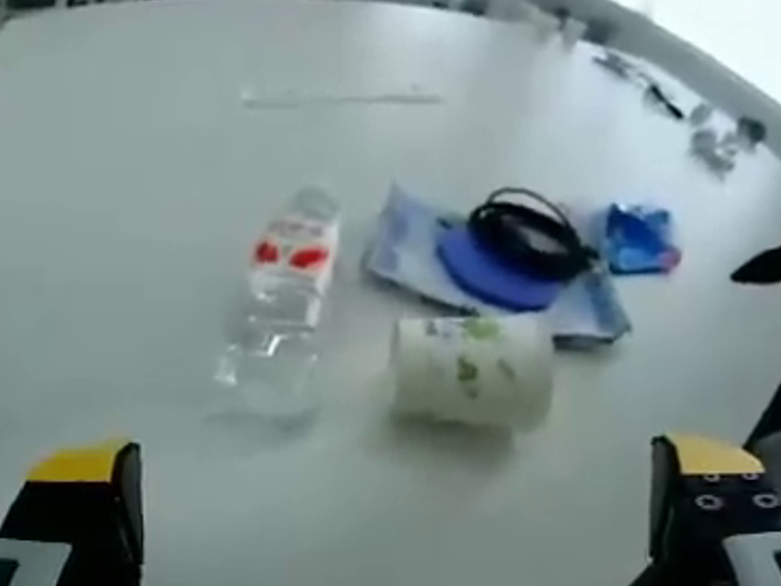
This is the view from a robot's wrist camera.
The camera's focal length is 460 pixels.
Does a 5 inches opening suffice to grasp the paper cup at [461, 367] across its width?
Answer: Yep
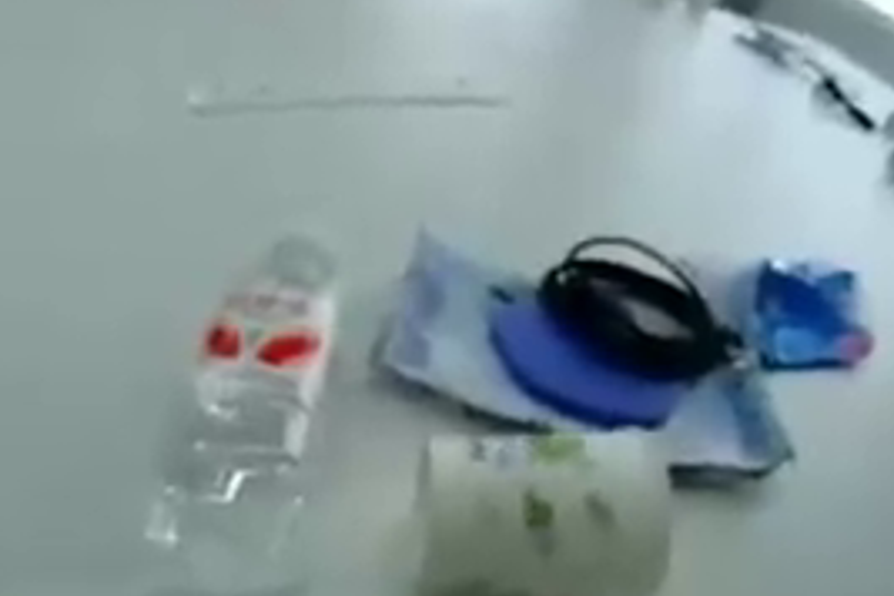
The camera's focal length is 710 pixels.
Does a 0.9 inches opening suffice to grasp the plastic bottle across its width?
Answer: Nope
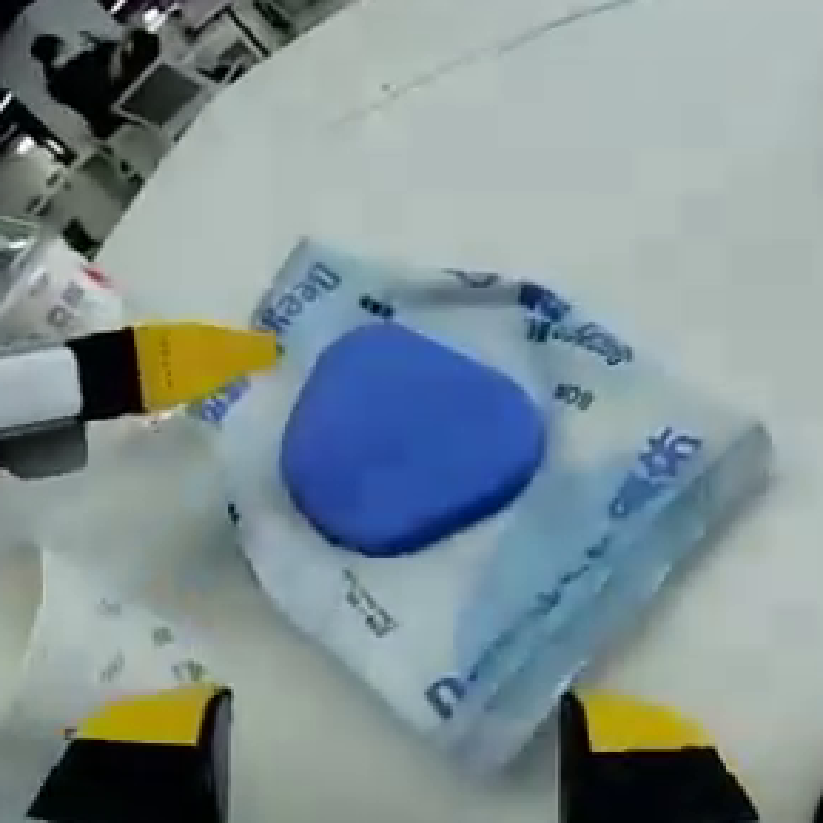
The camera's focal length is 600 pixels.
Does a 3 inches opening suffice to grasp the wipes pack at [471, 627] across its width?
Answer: Nope
